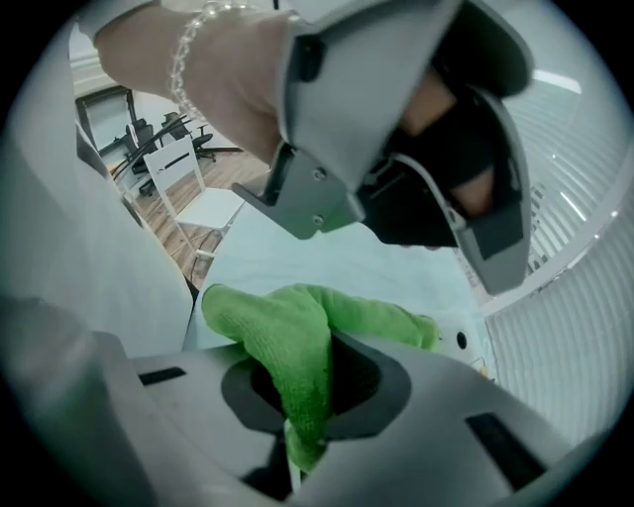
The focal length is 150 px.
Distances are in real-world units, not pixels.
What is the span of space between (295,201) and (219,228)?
903mm

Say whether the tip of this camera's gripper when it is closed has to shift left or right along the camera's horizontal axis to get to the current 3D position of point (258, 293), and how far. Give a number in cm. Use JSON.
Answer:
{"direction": "left", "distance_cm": 8.5}

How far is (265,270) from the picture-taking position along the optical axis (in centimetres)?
23.7

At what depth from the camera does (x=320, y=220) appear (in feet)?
0.299

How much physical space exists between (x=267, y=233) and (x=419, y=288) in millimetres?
326

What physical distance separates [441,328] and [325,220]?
309 millimetres

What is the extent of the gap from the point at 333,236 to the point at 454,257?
37.7cm

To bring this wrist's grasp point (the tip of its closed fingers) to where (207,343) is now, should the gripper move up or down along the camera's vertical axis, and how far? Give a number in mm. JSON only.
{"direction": "down", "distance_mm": 65}

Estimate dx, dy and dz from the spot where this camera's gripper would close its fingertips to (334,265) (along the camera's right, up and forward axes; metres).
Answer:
(0.033, 0.031, 0.161)

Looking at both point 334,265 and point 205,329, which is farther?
point 334,265

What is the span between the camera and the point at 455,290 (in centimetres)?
28.3

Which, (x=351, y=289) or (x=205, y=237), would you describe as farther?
(x=205, y=237)

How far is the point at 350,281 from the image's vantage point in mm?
253

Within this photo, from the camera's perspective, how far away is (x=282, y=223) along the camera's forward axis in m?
0.101

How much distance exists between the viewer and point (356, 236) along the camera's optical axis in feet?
1.073

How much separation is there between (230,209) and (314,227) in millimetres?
1007

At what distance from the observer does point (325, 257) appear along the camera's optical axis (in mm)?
275

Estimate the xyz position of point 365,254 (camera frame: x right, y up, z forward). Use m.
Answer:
(0.092, -0.003, 0.296)

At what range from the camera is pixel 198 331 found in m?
0.159

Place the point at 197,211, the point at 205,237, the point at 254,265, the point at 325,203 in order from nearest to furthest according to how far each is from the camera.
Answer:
1. the point at 325,203
2. the point at 254,265
3. the point at 197,211
4. the point at 205,237

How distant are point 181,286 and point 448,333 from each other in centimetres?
46.8

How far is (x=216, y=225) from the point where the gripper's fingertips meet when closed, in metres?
0.934

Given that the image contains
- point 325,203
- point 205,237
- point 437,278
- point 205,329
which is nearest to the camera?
point 325,203

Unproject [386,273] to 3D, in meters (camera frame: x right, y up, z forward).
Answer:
(0.131, -0.039, 0.278)

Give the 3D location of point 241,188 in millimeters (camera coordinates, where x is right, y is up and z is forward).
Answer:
(-55, 46, 94)

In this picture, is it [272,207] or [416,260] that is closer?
[272,207]

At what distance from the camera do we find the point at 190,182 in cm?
180.7
